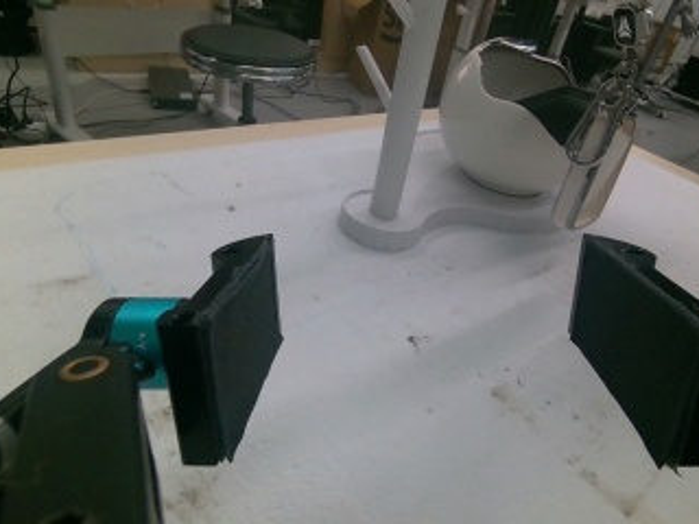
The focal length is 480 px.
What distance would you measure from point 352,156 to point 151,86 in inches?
77.92

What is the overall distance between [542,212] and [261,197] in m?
0.22

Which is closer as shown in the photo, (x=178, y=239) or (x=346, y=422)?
(x=346, y=422)

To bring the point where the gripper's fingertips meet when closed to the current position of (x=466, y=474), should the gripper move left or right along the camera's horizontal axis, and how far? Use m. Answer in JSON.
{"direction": "right", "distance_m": 0.030}

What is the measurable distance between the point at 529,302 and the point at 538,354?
46 millimetres

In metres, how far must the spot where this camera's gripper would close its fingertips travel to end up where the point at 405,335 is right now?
0.14

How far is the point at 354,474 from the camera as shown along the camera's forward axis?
0.611 feet

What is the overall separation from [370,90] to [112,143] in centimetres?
248.9

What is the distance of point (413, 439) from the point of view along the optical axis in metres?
0.20

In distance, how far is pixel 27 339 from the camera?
217 millimetres

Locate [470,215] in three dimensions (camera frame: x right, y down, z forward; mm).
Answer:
(93, -36, 357)

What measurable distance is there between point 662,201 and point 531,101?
10.06 inches

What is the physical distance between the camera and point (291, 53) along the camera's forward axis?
115.3 cm

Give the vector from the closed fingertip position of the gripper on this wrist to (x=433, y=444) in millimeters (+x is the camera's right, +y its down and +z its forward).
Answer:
(18, 71, 90)

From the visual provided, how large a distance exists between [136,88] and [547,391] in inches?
95.02

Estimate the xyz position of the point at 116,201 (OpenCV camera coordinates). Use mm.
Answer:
(-148, -38, 314)

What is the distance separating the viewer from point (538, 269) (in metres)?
0.33

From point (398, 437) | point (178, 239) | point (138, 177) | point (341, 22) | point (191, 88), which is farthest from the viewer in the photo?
point (341, 22)

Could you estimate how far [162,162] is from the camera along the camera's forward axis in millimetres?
365

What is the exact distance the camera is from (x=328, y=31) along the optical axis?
107.54 inches

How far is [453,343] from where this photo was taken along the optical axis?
0.25m

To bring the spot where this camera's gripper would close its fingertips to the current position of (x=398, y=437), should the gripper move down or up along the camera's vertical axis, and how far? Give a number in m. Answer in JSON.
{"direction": "down", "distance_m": 0.068}

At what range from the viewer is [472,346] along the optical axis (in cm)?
25.4

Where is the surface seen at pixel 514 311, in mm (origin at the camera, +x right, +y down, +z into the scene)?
(101, 30, 284)

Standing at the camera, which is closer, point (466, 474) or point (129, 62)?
point (466, 474)

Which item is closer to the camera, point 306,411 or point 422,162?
point 306,411

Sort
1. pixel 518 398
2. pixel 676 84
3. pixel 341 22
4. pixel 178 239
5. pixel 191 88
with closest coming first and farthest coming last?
pixel 518 398
pixel 178 239
pixel 191 88
pixel 341 22
pixel 676 84
